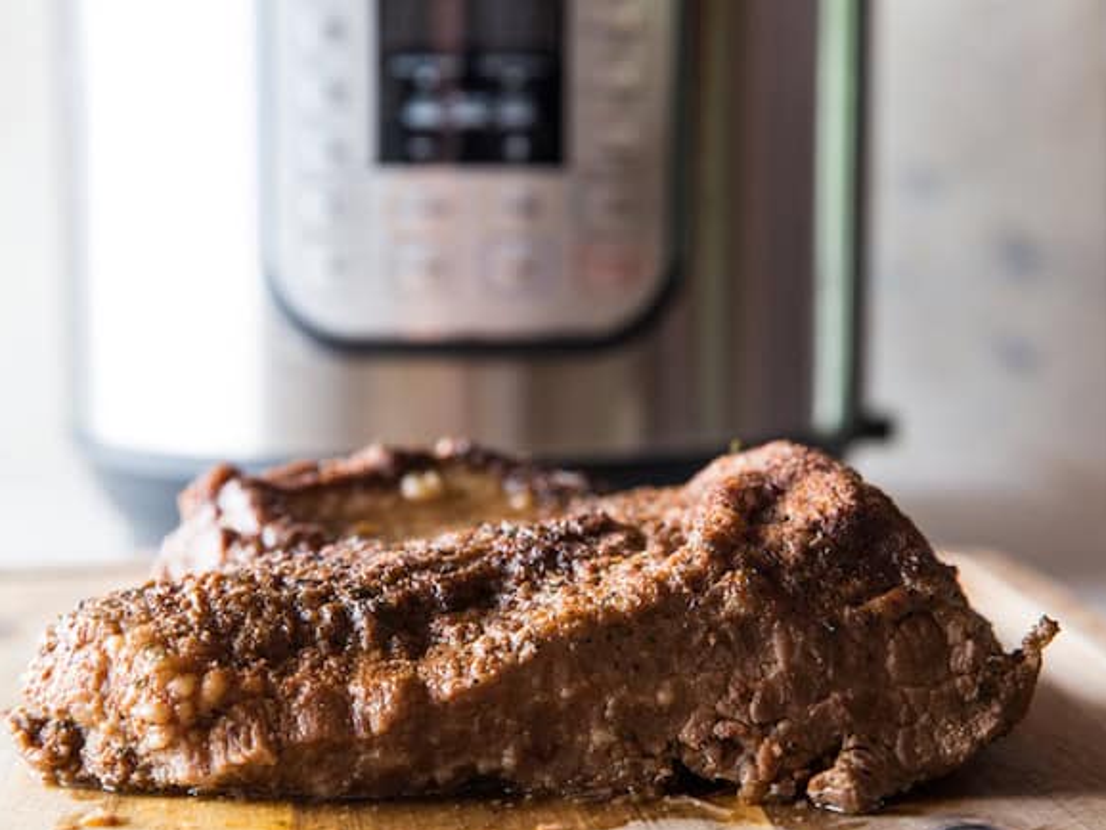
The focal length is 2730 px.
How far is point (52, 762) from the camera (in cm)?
54.2
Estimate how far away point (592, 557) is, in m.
0.55
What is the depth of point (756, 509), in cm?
55.6
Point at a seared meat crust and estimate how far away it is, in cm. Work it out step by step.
Location: (548, 651)
Edge pixels: (27, 689), (1053, 628)
Size in the image = √((1053 − 27)² + (689 − 628)²) = 1028 px
Actual size ≈ 20.0 cm
Distance = focal length × actual size / size in the image = 2730 × 20.0 / 1028 = 53.1 cm
